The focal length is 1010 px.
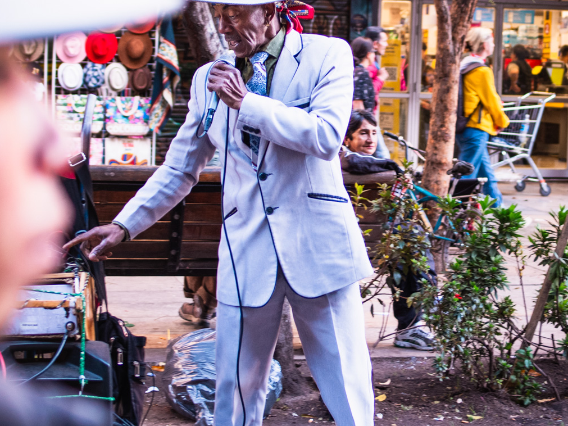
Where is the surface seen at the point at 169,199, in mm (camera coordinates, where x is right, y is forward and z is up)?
(-449, 3992, 53)

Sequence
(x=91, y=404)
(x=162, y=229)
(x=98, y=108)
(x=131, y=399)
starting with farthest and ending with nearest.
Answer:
(x=98, y=108) → (x=162, y=229) → (x=131, y=399) → (x=91, y=404)

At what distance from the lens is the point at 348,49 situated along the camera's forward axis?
157 inches

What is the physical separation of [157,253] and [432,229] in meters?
1.89

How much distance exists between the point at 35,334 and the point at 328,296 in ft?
3.56

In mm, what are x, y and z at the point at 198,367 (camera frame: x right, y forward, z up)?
(-472, 5542, -851)

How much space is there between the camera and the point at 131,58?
42.8ft

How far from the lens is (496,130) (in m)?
11.6

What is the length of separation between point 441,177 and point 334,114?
5.48m

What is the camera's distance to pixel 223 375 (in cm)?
390

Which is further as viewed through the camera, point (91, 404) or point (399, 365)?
point (399, 365)

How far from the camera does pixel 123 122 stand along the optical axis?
42.3 ft

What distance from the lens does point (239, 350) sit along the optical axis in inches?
152

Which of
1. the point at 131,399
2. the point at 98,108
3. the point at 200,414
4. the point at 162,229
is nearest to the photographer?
the point at 131,399

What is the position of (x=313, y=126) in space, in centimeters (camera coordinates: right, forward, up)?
(11, 362, 31)

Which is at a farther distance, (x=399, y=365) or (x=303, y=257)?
(x=399, y=365)

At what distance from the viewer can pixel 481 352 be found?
19.3 feet

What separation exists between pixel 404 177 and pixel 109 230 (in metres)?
3.19

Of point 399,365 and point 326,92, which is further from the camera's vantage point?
point 399,365

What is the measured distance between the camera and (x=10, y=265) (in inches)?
28.1

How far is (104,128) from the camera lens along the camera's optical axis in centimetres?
1289

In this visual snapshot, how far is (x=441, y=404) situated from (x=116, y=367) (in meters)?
2.50

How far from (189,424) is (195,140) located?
201 cm
